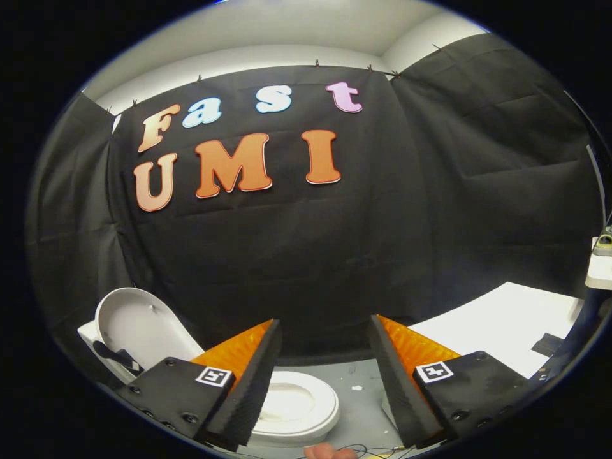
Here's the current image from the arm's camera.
what depth is the black cloth wall located at (307, 255) at Answer: Approx. 100.4 cm.
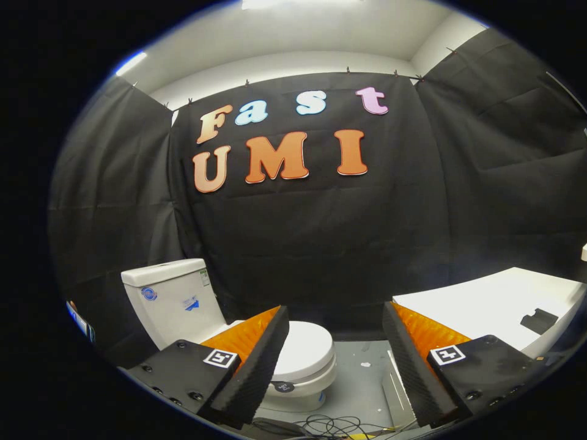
what depth is the grey floor located at (361, 376) at Answer: Approx. 53.3 cm.
